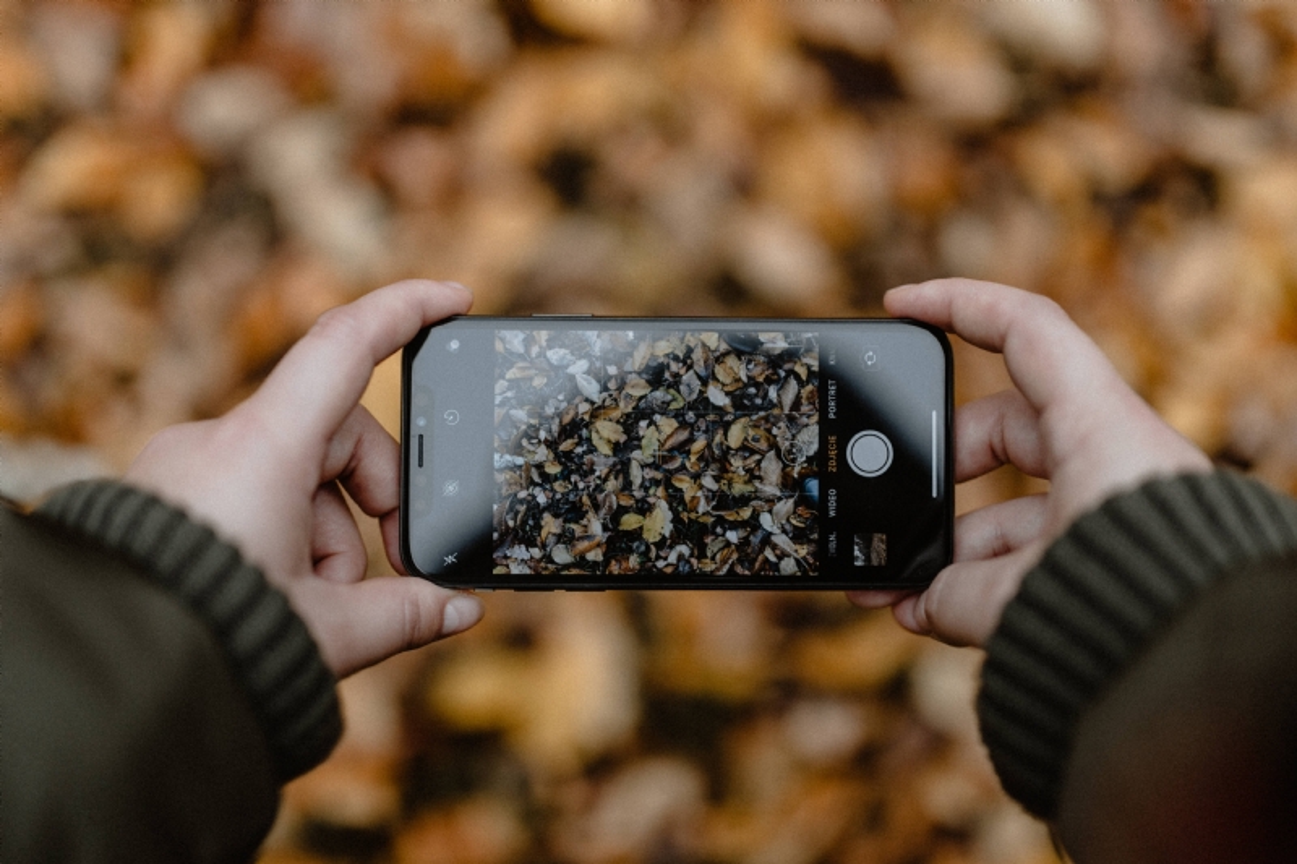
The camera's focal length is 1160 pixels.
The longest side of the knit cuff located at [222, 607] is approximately 8.0 centimetres.
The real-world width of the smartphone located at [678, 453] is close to 7.5 centimetres.
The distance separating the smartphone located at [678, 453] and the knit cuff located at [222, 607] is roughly 13.0 centimetres.
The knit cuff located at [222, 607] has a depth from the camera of 25.8 centimetres.
